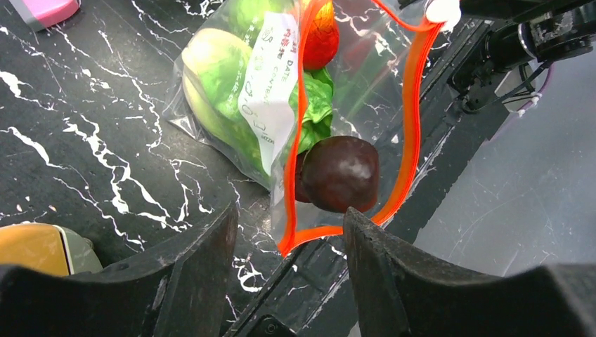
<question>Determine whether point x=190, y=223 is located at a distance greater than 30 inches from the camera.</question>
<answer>No.</answer>
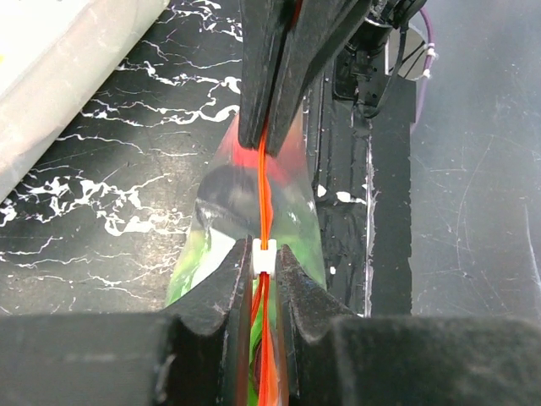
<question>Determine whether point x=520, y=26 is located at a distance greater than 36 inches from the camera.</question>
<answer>No.</answer>
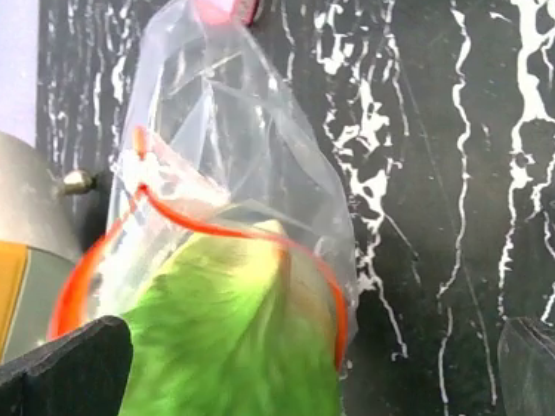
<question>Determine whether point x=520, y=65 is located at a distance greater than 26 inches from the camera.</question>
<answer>No.</answer>
